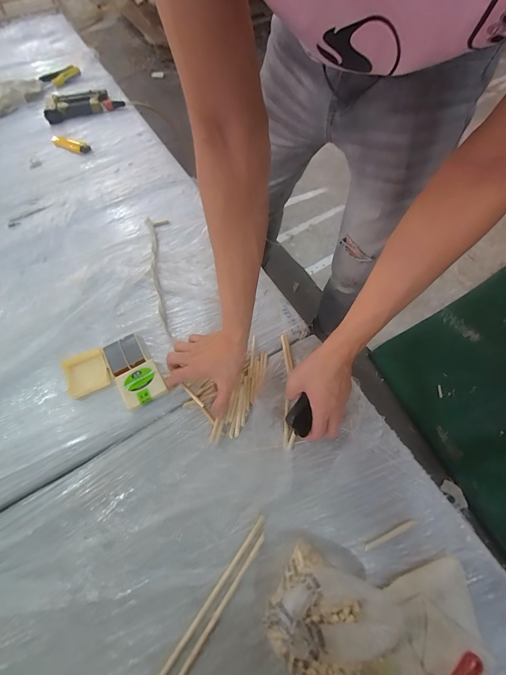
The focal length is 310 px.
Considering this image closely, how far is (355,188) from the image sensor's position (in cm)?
56.8

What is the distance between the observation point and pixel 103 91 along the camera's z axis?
3.436 feet

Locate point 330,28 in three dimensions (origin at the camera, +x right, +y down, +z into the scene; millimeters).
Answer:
(60, -241, 239)

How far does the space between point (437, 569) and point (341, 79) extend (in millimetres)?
697

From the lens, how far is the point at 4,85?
3.388ft

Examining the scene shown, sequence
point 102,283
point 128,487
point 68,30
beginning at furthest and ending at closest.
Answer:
point 68,30, point 102,283, point 128,487

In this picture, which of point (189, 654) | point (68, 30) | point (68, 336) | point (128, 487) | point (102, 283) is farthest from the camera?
point (68, 30)

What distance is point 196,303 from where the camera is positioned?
63.5 cm

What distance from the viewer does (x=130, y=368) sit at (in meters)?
0.56

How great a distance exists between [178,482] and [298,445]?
0.20 metres

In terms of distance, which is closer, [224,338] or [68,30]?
[224,338]

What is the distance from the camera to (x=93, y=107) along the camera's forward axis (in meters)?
0.98

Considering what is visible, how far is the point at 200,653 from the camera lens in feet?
1.27

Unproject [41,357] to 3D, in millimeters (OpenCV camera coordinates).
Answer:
(-399, 38, 579)

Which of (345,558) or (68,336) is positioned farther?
(68,336)

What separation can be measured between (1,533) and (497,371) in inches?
54.56

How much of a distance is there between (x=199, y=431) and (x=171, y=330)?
21.2cm

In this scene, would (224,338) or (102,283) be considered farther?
(102,283)

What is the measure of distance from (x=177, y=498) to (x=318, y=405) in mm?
255

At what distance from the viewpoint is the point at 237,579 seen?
41.8cm

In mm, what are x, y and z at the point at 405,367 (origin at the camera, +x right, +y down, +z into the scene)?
(554, 107, 1114)

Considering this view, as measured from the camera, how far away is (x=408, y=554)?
42.6 cm

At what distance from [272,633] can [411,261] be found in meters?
0.47
